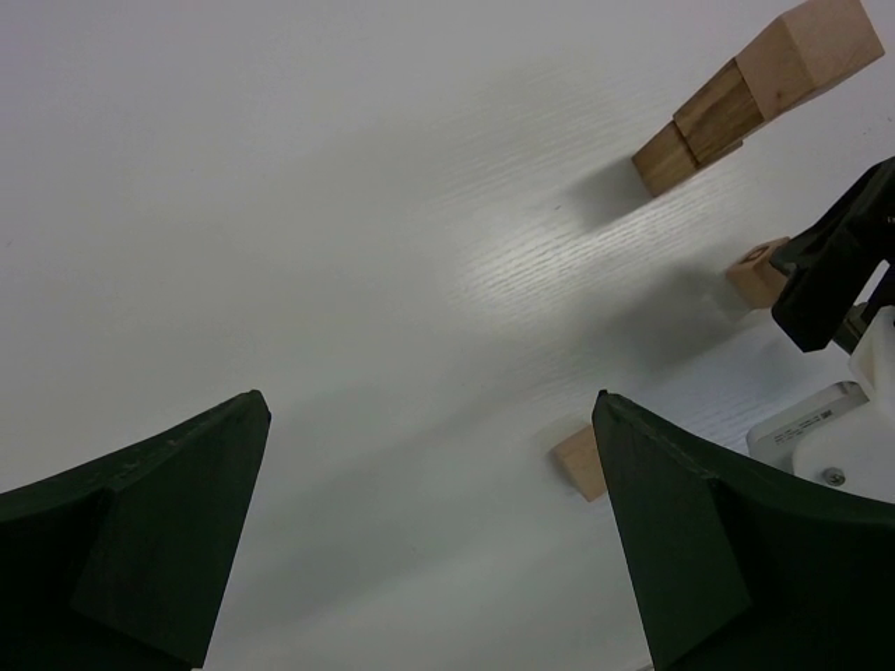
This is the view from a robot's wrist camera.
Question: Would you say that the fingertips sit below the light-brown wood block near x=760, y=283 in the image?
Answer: yes

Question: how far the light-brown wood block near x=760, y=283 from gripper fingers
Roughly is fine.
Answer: 26 centimetres

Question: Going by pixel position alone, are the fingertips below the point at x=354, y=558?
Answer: no

